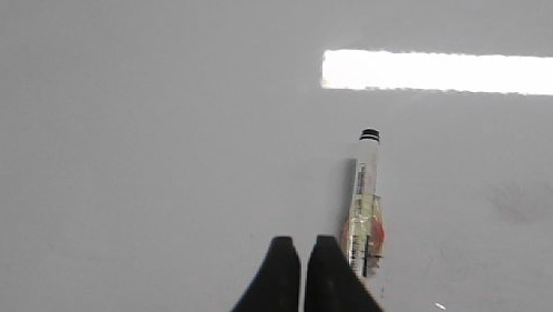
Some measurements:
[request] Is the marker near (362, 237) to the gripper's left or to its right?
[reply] Right
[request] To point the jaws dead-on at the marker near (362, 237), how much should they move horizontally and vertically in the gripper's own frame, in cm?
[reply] 4.3 centimetres right, then 13.5 centimetres down
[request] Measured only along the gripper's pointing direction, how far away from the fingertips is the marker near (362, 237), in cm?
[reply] Around 22.5 centimetres
